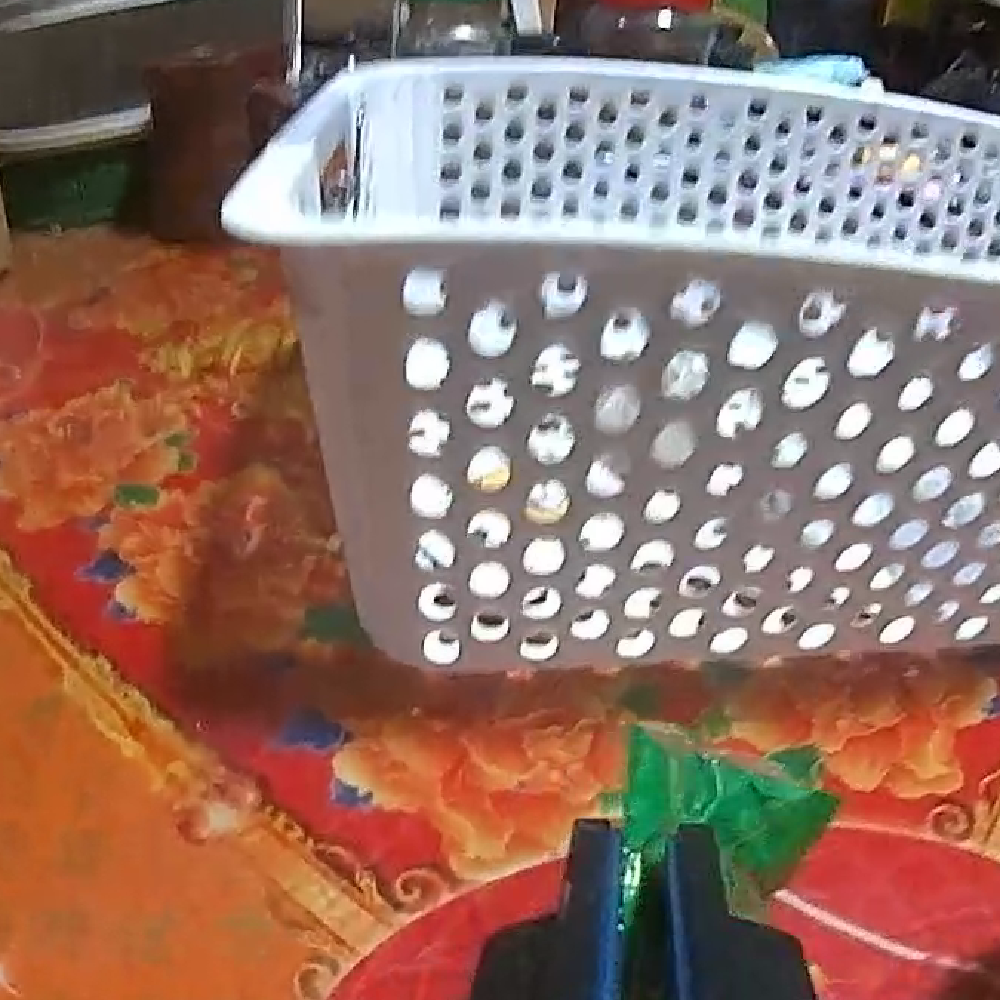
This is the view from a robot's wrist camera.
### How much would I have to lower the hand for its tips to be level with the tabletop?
0.062 m

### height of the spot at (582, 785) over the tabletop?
0.000 m

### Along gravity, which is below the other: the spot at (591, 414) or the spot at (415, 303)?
the spot at (591, 414)

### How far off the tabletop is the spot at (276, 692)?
0.000 m

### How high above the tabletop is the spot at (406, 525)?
0.060 m

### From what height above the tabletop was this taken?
0.176 m

